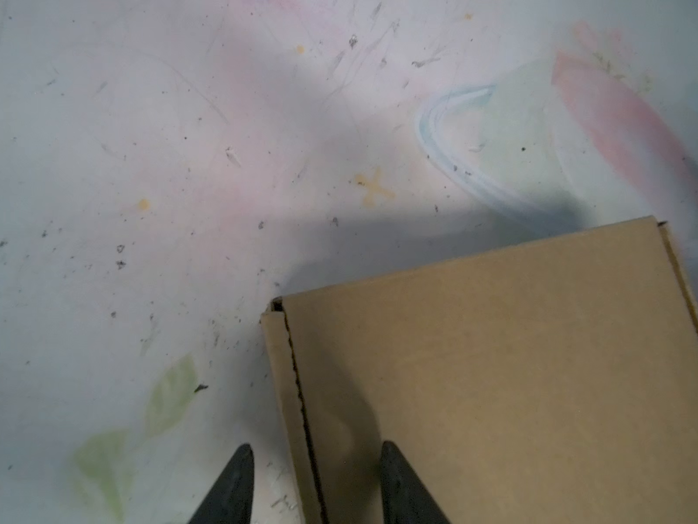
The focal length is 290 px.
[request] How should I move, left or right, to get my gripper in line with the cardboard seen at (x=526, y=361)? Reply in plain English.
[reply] right
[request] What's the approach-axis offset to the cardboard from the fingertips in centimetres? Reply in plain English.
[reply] 3.1 cm more.
